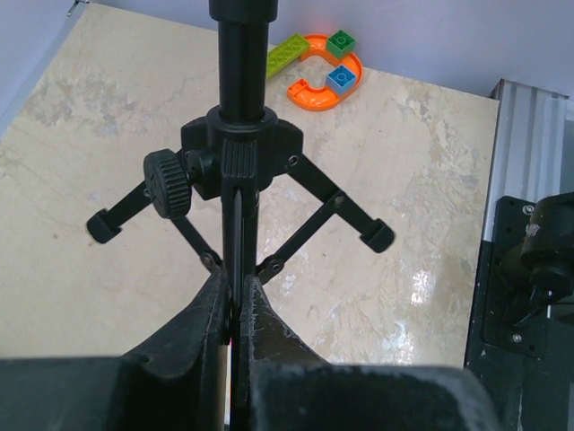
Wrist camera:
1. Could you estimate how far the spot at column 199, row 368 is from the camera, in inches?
Roughly 2.6 inches.
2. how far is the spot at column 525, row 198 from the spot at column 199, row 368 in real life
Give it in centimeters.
Straight line: 59.4 centimeters.
